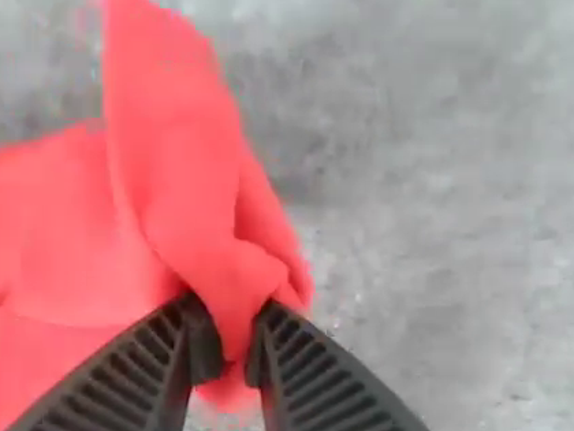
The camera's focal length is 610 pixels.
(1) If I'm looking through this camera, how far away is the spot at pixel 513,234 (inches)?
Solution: 11.6 inches.
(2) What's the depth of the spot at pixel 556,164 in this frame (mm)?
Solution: 296 millimetres.
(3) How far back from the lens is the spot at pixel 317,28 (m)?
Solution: 0.282 metres.
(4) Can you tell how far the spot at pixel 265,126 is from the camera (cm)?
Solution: 28.2 centimetres.
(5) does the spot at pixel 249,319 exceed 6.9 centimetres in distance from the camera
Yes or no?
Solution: Yes.
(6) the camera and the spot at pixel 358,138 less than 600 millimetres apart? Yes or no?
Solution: Yes.
